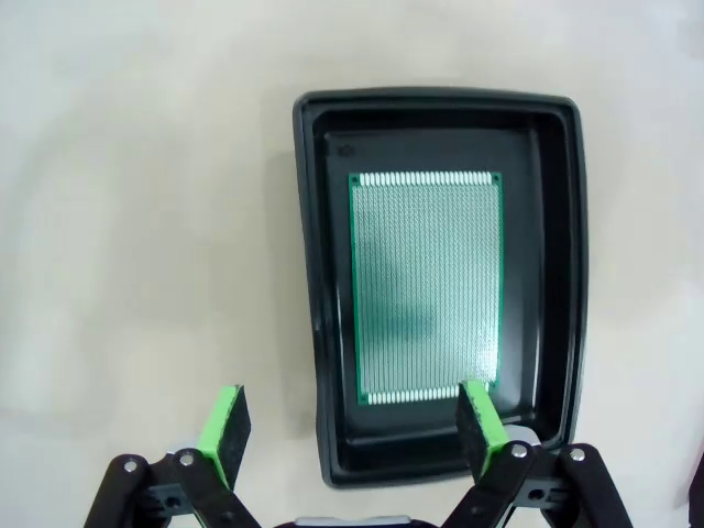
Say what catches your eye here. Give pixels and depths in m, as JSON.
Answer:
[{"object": "board", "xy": [426, 286], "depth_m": 0.200}]

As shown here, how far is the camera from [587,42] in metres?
0.184

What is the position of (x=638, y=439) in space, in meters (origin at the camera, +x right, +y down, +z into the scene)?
(0.215, 0.128, 0.223)

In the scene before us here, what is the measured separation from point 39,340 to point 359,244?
21.5 cm

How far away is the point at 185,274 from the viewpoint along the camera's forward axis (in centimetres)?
19.5

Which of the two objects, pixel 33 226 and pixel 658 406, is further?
pixel 658 406

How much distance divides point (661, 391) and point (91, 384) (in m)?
0.391

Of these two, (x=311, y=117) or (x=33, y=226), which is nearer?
(x=311, y=117)

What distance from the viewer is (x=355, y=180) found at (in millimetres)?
190

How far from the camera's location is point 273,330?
0.201 meters

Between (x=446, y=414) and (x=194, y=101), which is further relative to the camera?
(x=446, y=414)

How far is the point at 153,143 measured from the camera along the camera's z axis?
18.5 cm

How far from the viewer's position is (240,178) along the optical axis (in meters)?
0.190

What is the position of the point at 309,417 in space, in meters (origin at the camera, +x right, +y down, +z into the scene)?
(-0.024, 0.082, 0.209)

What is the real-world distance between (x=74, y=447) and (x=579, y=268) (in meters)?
0.334

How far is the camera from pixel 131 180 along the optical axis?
18.7cm

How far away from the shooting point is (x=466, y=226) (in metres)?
0.196

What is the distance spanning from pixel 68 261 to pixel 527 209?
26.2cm
